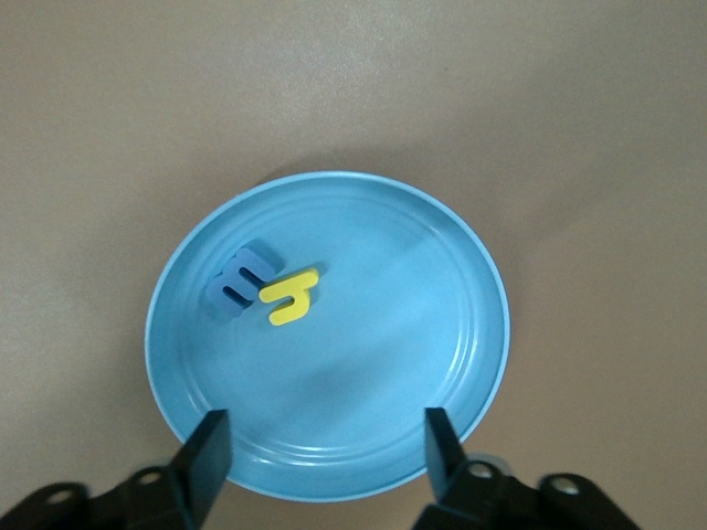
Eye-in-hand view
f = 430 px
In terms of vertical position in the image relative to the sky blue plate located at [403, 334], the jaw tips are further down.
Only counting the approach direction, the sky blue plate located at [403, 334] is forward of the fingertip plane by 3.5 in.
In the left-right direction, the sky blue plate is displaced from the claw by 1.6 in to the right.
